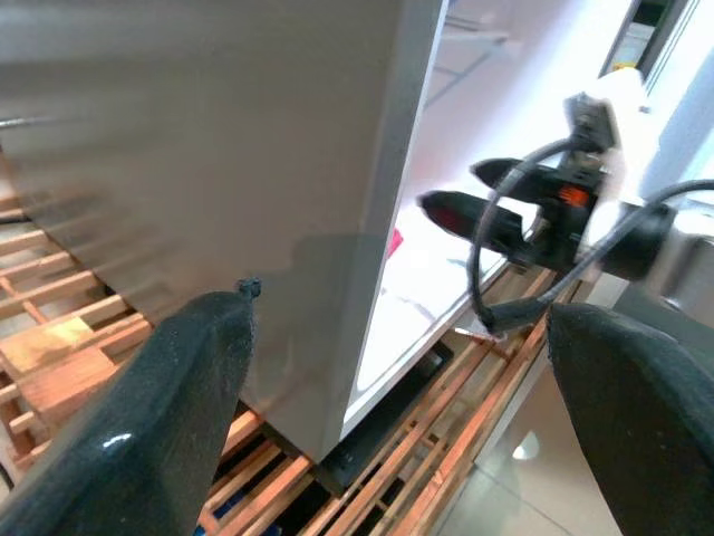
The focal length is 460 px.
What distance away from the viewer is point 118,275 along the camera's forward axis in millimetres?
347

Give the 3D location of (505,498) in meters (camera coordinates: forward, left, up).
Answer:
(0.926, -0.302, -0.469)

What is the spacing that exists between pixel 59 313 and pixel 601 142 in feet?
1.355

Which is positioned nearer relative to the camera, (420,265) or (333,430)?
(333,430)

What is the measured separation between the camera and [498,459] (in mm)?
990

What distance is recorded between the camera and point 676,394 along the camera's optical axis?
2.48 inches

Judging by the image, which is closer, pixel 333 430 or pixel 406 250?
pixel 333 430

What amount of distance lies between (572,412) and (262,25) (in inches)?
6.39

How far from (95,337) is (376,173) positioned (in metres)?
0.264

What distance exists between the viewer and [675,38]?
391 millimetres

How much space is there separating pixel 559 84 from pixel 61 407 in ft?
1.650

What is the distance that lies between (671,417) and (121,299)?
0.379m

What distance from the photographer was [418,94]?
0.160m

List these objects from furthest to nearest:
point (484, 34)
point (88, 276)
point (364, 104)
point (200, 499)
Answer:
point (484, 34), point (88, 276), point (364, 104), point (200, 499)

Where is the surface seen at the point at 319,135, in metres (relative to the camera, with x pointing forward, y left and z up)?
(0.175, 0.015, 0.051)

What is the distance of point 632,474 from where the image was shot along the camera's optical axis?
2.82 inches

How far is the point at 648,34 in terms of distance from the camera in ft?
1.321

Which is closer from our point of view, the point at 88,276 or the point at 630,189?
the point at 630,189

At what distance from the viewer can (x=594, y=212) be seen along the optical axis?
0.273 metres

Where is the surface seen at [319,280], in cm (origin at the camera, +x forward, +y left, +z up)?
(21.3, 1.8, -0.6)

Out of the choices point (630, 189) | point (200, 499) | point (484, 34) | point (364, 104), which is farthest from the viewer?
point (484, 34)

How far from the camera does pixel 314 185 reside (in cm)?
18.9

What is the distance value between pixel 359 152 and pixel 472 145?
1.261 feet
